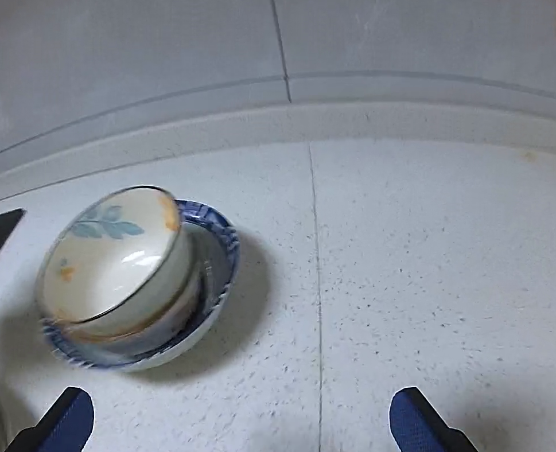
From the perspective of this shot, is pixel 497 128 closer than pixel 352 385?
No

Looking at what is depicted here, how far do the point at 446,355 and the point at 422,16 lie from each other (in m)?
0.421

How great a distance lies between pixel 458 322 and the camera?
0.273m

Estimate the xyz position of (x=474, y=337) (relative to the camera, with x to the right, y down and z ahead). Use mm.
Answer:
(174, 87, 260)

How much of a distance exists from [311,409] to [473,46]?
509 mm

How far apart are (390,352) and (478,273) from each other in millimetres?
137

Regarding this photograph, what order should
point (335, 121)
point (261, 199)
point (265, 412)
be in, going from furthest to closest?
point (335, 121), point (261, 199), point (265, 412)

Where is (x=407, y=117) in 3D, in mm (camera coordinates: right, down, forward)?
(197, -169, 492)

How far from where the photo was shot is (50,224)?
1.489ft

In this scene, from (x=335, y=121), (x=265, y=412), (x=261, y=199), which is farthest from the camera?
(x=335, y=121)

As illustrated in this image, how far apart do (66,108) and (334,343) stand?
549 mm

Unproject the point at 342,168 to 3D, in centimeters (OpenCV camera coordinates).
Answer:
(8.8, -7.8, 46.7)

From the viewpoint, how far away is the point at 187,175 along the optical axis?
0.495m

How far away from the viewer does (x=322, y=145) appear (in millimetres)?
520

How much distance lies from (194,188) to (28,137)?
1.220 feet

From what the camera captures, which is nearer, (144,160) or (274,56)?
(274,56)

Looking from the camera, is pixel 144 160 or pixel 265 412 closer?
pixel 265 412

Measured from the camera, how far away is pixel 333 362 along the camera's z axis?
10.17 inches

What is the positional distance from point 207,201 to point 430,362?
0.314 meters

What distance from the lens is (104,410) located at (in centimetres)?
23.4

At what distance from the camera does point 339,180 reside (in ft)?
1.460

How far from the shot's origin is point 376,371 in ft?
0.813

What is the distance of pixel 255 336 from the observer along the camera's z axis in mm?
283
